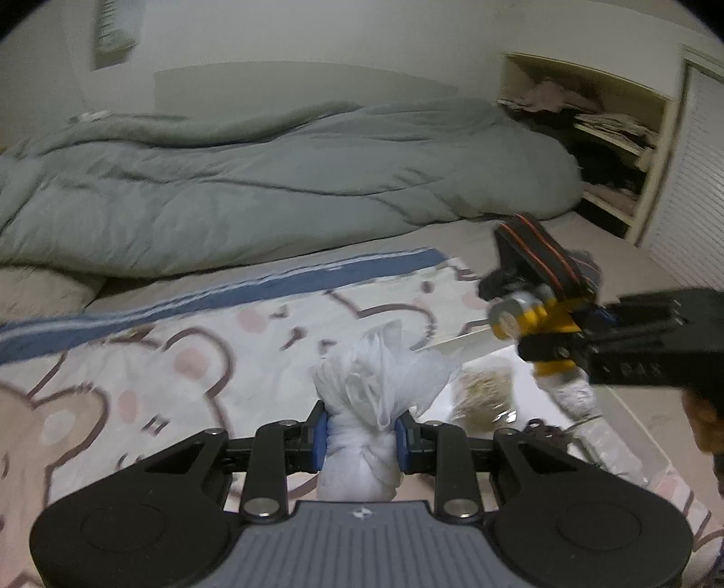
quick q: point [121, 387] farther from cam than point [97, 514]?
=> yes
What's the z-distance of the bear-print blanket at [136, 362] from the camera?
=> approximately 375 millimetres
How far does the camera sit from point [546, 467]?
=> approximately 76 millimetres
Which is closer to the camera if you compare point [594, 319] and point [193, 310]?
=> point [594, 319]
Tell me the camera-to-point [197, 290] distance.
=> approximately 537 millimetres
